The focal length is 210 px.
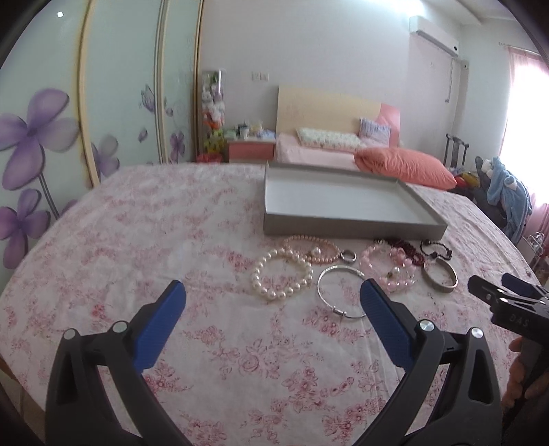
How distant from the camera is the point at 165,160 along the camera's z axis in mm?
1446

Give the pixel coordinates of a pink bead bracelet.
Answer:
[391, 268]

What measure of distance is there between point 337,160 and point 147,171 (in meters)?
1.45

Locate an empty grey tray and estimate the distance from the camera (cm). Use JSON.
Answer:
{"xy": [350, 228], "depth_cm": 27.9}

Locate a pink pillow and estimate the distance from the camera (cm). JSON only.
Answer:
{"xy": [405, 165], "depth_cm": 112.8}

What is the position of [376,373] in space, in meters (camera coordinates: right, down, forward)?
(0.090, 0.131, 0.133)

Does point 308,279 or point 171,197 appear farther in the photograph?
point 171,197

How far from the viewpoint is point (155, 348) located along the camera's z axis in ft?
0.21

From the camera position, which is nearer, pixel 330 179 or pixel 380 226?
pixel 380 226

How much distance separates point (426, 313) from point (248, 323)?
0.20 metres

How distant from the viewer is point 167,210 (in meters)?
0.32

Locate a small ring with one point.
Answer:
[349,256]

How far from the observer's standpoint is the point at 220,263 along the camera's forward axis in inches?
9.22

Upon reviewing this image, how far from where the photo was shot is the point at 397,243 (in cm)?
28.0

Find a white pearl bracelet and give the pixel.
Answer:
(282, 274)

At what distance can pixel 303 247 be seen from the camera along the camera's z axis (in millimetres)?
271

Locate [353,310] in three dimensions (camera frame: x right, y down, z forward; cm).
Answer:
(8.2, 8.8, 19.2)

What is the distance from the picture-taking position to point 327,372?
13.9cm

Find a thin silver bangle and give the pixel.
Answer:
(341,295)

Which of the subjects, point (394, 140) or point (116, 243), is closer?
point (116, 243)

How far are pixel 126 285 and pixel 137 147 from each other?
1.24 metres

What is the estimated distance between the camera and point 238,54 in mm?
1655

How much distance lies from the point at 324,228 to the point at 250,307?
0.478 feet
